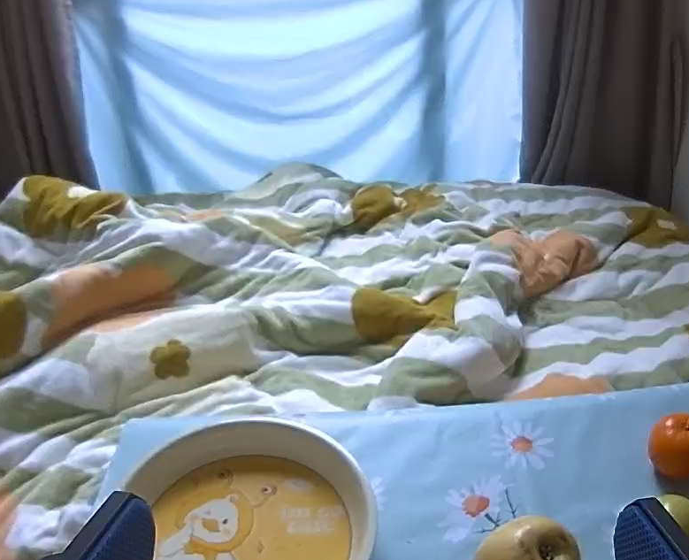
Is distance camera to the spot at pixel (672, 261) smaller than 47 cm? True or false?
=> false
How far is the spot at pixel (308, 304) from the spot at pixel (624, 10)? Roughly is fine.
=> Estimated: 117 cm.
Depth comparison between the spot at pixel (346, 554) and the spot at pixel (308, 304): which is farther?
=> That would be the spot at pixel (308, 304).
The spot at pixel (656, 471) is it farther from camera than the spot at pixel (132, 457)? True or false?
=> false
